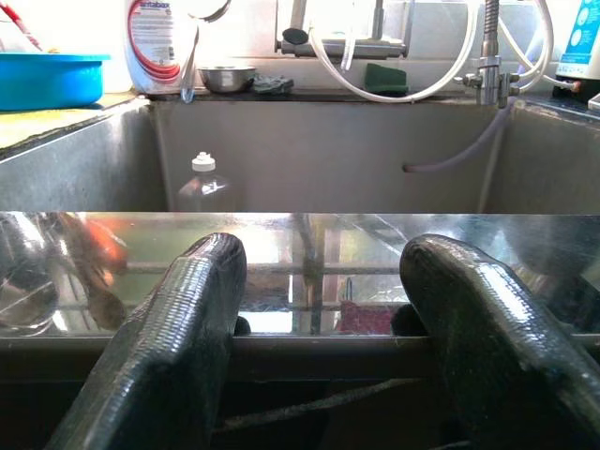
farther object (the spot at (367, 383) | the spot at (221, 206)) ... the spot at (221, 206)
the spot at (40, 19) depth ... 20 inches
the spot at (2, 156)/the spot at (258, 360) closer to camera ... the spot at (258, 360)
d(the spot at (2, 156), the spot at (40, 19)) ... 14 inches
camera depth of the spot at (217, 272) ... 3 inches
